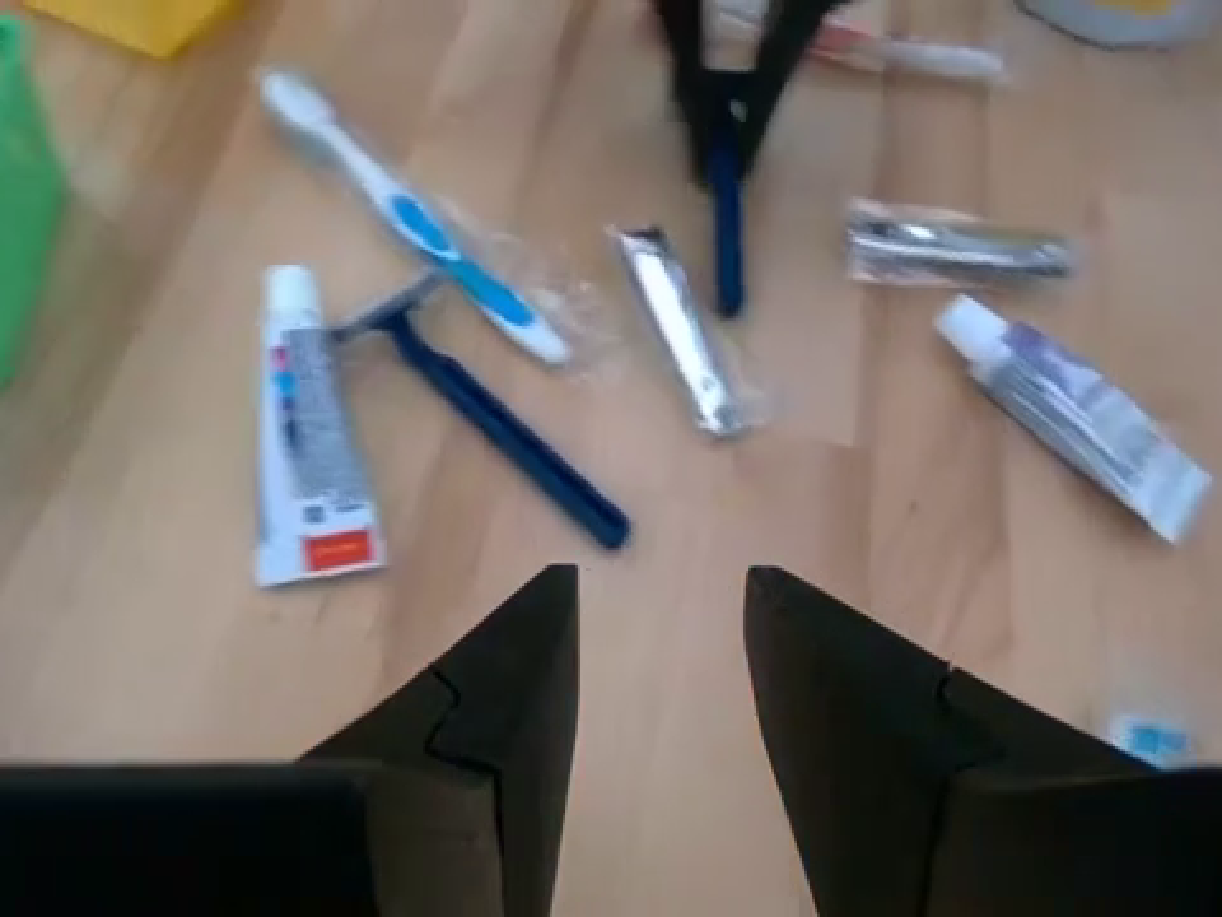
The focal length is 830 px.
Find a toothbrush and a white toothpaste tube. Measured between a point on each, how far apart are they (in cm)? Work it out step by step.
Toothbrush: at (294, 100), depth ≈ 30.1 cm
White toothpaste tube: at (1047, 385), depth ≈ 26.9 cm
Offset in the image plane ≈ 28.0 cm
Depth offset = 30.1 - 26.9 = 3.2 cm
Distance = sqrt(offset in the image plane^2 + depth offset^2) = sqrt(28.0^2 + 3.2^2) = 28.2 cm
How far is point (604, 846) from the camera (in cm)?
21.8
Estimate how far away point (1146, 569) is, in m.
0.27
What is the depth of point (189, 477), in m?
0.25
